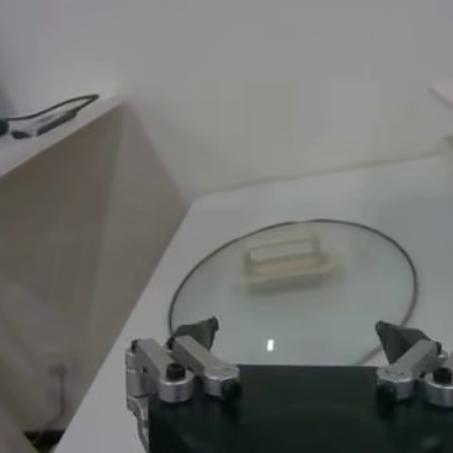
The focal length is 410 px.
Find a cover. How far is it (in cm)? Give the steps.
Pixel: (293, 289)
Endpoints: (177, 290), (415, 293)
Span in the image = √((415 − 177)² + (293 − 290)²) = 238 px
Real span ≈ 28.5 cm
Depth = focal length × real span ÷ span in the image = 410 × 28.5 ÷ 238 = 49.1 cm
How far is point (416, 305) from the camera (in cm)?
40.4
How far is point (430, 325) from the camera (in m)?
0.38
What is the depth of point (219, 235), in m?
0.61
